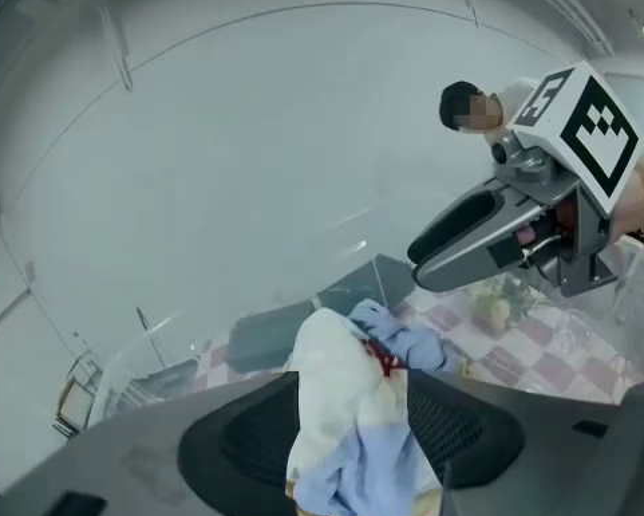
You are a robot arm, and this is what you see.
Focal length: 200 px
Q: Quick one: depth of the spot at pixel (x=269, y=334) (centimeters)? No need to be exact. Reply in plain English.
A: From the lens, the spot at pixel (x=269, y=334) is about 49 cm away.
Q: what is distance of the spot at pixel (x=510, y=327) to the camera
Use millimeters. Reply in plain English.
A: The z-distance from the camera to the spot at pixel (x=510, y=327) is 321 mm.
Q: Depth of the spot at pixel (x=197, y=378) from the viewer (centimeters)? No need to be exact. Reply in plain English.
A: Measured from the camera, the spot at pixel (x=197, y=378) is 52 cm away.
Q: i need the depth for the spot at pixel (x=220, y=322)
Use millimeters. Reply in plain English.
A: In this image, the depth of the spot at pixel (x=220, y=322) is roughly 674 mm.
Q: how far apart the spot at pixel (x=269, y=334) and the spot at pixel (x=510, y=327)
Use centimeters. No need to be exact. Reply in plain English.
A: Between the spot at pixel (x=269, y=334) and the spot at pixel (x=510, y=327), the distance is 58 cm.
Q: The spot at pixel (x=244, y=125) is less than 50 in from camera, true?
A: yes
